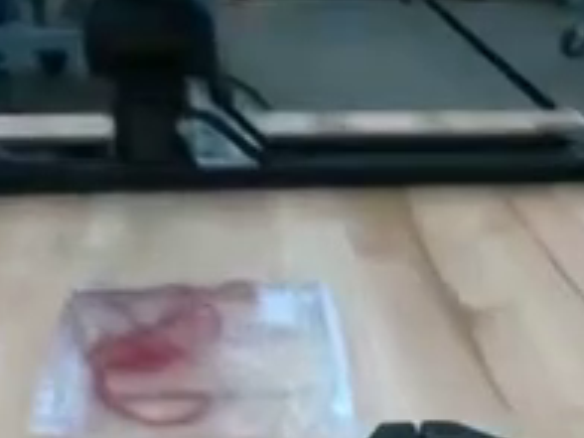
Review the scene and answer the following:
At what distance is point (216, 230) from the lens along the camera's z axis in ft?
2.181

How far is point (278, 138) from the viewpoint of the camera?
79.1 centimetres

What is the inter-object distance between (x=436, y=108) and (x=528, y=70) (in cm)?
77.1

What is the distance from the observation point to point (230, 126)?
0.721m

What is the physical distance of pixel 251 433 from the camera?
1.484 feet

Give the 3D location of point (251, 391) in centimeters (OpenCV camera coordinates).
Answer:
(-2.0, 8.8, 48.4)

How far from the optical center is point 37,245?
0.638m

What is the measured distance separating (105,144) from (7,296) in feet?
0.733

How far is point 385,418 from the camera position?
1.535 ft

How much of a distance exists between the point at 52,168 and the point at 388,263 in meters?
0.260

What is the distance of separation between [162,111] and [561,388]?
359 mm

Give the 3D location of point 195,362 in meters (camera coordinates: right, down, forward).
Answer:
(-0.051, 0.076, 0.510)

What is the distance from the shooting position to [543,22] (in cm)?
458.2

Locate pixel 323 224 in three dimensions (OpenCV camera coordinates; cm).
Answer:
(2.2, 0.5, 68.0)

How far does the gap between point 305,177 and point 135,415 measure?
1.040ft

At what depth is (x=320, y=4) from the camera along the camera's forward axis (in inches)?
186.40

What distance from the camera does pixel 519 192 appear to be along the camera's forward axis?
2.437ft
